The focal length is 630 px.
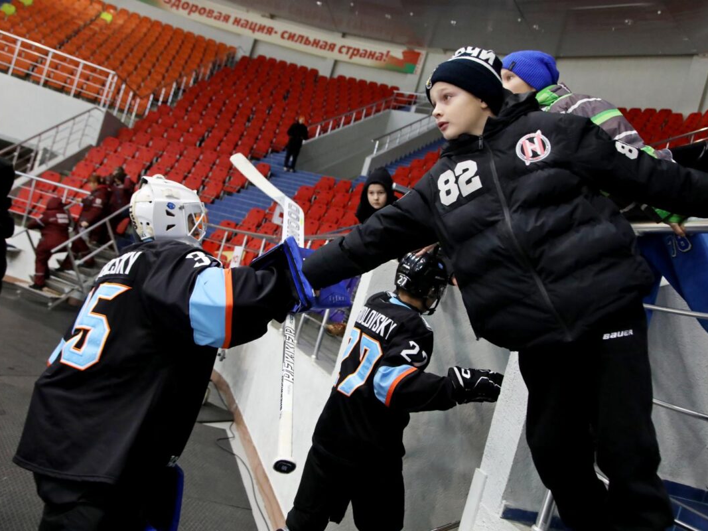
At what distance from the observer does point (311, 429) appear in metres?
3.65

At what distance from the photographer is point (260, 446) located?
14.9 feet

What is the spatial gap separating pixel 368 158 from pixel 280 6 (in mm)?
6759

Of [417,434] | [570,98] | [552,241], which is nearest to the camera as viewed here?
[552,241]

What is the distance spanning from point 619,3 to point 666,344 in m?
11.3

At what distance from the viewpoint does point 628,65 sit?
48.0 ft

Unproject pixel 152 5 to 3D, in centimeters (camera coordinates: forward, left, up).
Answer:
(1926, 620, 801)

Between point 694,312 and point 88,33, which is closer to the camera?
point 694,312

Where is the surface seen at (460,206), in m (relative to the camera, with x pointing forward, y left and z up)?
(1.56, -0.26, 0.15)

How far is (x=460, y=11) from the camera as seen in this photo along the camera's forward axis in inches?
569

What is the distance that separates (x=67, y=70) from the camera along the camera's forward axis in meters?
14.2

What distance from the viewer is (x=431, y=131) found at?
1552 centimetres

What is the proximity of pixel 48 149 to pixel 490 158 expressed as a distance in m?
13.2

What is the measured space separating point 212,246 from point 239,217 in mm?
1886

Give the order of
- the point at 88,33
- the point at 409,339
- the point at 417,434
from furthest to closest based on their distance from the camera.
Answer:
1. the point at 88,33
2. the point at 417,434
3. the point at 409,339

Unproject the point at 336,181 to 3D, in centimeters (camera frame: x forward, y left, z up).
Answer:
(1366, 38, 182)

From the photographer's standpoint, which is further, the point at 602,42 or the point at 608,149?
the point at 602,42

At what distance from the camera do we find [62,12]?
17.2 metres

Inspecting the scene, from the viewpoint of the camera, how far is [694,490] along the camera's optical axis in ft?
8.29

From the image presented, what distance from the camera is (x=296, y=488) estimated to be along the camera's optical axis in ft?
11.5

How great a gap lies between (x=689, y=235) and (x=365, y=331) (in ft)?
4.60

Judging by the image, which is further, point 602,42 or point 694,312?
point 602,42

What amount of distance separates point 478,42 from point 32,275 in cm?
1189
